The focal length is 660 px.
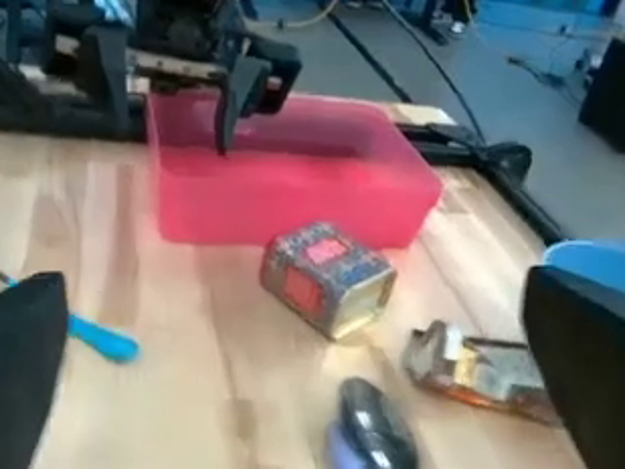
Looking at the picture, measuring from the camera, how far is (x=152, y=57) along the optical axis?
462 mm

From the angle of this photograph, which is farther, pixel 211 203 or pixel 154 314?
pixel 211 203

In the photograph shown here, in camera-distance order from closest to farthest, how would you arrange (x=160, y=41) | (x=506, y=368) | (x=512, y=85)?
(x=160, y=41)
(x=506, y=368)
(x=512, y=85)

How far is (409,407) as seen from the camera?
45.5cm

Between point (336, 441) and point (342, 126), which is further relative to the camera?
point (342, 126)

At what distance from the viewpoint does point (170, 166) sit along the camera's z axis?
63.3cm

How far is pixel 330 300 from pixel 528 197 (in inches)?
14.00

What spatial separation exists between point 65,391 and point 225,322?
0.415ft

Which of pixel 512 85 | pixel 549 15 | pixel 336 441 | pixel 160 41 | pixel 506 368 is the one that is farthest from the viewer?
pixel 549 15

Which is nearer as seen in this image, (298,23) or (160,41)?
(160,41)

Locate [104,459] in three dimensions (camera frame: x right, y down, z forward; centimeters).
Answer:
(-11.6, 12.5, 36.3)

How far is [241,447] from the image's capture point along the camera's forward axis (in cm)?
39.3

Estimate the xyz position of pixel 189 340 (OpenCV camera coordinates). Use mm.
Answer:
(-87, 73, 455)

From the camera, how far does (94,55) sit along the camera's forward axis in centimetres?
42.9

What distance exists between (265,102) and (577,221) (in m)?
2.387

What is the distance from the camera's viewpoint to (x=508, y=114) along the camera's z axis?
3.570 metres

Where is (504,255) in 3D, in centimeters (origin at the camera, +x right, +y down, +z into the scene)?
(18.1, 1.9, 65.1)

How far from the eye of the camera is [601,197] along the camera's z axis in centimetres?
289.9

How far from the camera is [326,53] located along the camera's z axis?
3706 mm

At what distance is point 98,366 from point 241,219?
17.9 centimetres

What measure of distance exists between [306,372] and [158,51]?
0.821 ft

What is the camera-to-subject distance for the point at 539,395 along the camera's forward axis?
484mm
